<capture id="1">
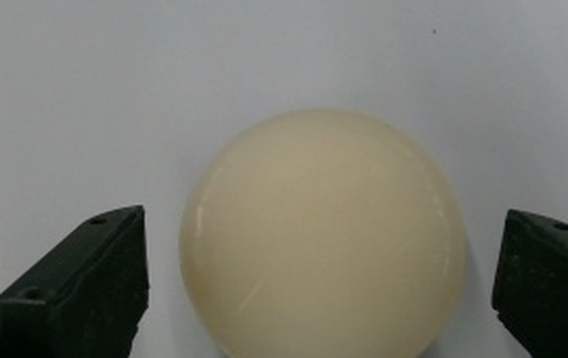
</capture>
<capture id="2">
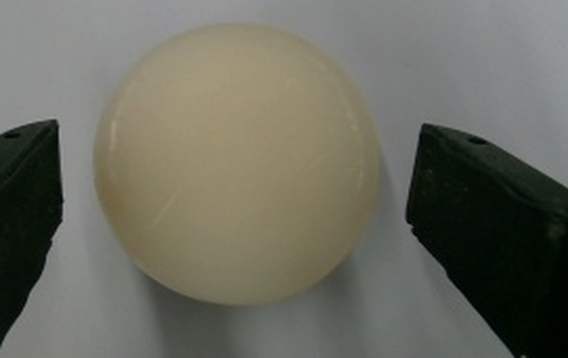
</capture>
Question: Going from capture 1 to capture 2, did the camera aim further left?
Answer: no

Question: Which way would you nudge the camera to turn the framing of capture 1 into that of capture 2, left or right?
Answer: right

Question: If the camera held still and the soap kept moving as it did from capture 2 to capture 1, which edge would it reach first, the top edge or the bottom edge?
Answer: the bottom edge

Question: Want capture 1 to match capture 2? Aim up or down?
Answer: down

